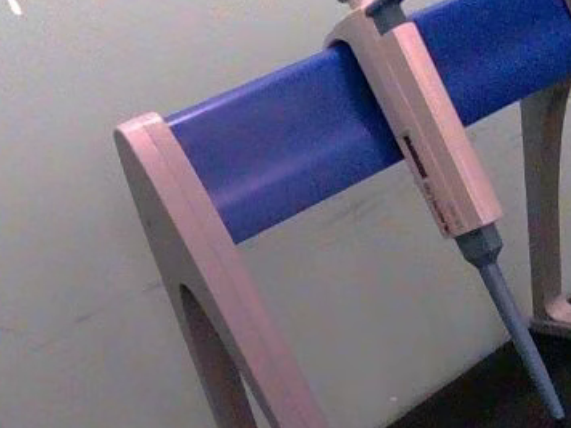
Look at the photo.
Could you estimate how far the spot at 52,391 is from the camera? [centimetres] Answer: 36.0 centimetres.
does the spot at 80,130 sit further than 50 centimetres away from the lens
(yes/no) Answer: No.
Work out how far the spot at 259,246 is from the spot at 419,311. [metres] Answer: 0.133 metres.
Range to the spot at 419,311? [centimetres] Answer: 45.7 centimetres.
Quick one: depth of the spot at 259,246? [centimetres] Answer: 40.4 centimetres.
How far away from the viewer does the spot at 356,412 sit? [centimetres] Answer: 43.7 centimetres.
